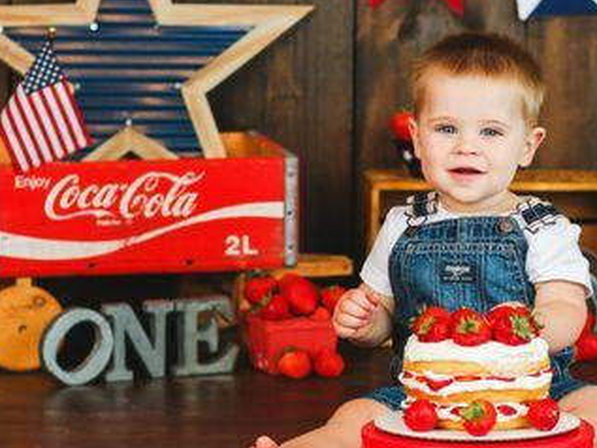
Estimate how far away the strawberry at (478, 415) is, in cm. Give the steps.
Edges: (460, 417), (496, 417)
True size ≈ 4.3 cm
Size in the image = 496 − 460 = 36 px
Focal length ≈ 1770 px
Depth = focal length × true size ÷ size in the image = 1770 × 4.3 ÷ 36 = 211.4 cm
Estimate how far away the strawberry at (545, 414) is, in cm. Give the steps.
Edges: (526, 415), (560, 415)
True size ≈ 4.1 cm
Size in the image = 560 − 526 = 34 px
Depth = focal length × true size ÷ size in the image = 1770 × 4.1 ÷ 34 = 213.4 cm
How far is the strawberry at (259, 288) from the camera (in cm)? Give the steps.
Edges: (243, 287), (274, 287)
True size ≈ 6.1 cm
Size in the image = 274 − 243 = 31 px
Depth = focal length × true size ÷ size in the image = 1770 × 6.1 ÷ 31 = 348.3 cm
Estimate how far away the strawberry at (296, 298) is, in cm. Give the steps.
Edges: (299, 276), (299, 316)
True size ≈ 7.8 cm
Size in the image = 316 − 276 = 40 px
Depth = focal length × true size ÷ size in the image = 1770 × 7.8 ÷ 40 = 345.1 cm
